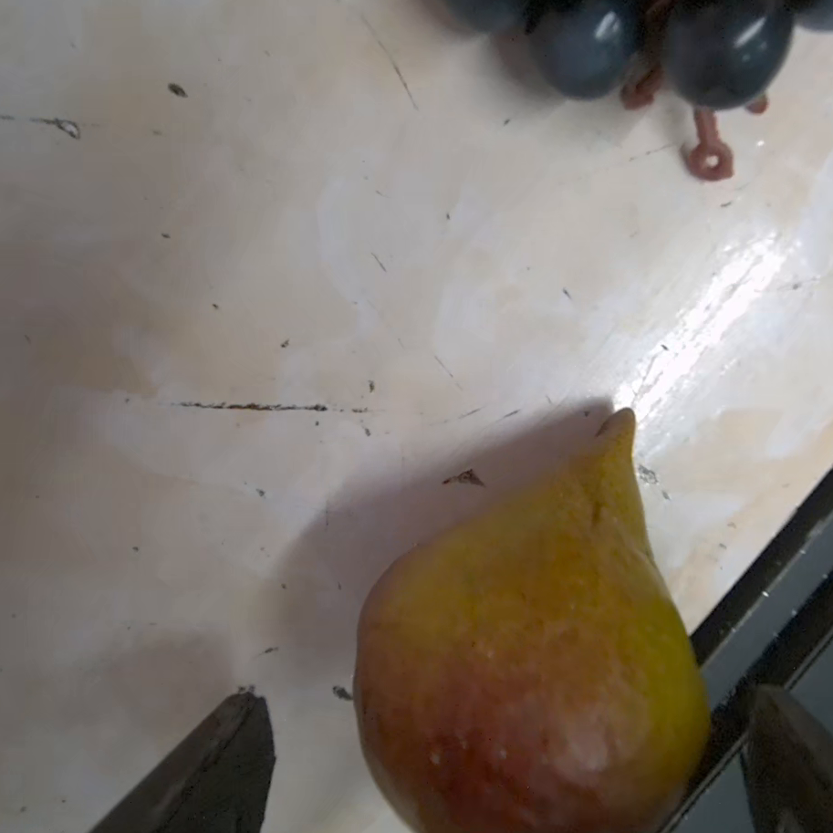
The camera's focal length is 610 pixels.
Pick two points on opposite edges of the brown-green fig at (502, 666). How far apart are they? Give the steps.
True size ~ 4.6 cm
Endpoints: (355, 705), (681, 620)
Apparent size = sqrt((681 - 355)**2 + (705 - 620)**2) = 337 px
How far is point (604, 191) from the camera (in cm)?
11.6
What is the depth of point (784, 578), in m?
0.127
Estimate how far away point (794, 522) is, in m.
0.127
